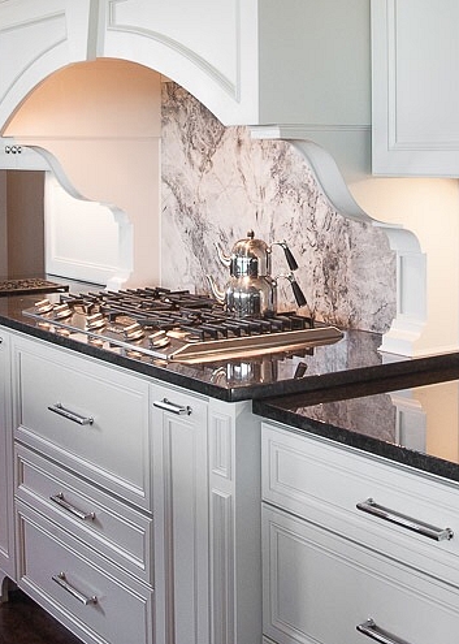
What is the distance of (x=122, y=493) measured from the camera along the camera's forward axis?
8.21 ft

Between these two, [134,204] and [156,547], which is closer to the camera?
[156,547]

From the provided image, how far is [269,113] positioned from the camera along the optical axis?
2.23 metres

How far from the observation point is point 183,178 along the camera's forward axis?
130 inches

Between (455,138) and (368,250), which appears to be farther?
(368,250)

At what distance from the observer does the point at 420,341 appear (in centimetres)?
242

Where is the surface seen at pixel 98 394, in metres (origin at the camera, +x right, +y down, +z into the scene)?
(-0.31, 0.17, 2.57)

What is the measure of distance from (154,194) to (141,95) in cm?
30

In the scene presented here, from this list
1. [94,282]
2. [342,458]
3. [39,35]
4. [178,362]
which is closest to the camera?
[342,458]

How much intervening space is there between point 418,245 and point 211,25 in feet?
2.10

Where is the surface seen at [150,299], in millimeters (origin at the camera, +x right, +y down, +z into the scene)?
(-220, -61, 3069)

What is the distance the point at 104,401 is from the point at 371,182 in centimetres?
78

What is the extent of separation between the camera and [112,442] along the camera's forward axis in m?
2.53

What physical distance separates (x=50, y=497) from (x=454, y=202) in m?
1.28

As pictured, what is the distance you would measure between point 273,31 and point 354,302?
0.77 meters

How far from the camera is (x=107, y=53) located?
2.77 meters

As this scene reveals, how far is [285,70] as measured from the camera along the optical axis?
2252 mm

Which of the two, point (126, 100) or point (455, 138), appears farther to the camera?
point (126, 100)

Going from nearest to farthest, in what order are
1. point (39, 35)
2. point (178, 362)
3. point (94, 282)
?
point (178, 362) → point (39, 35) → point (94, 282)

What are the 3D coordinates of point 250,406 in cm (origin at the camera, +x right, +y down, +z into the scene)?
(4, 16, 210)

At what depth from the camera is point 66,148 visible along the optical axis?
3.28 metres

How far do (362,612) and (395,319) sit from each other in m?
0.79

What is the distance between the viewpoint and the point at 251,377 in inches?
84.8
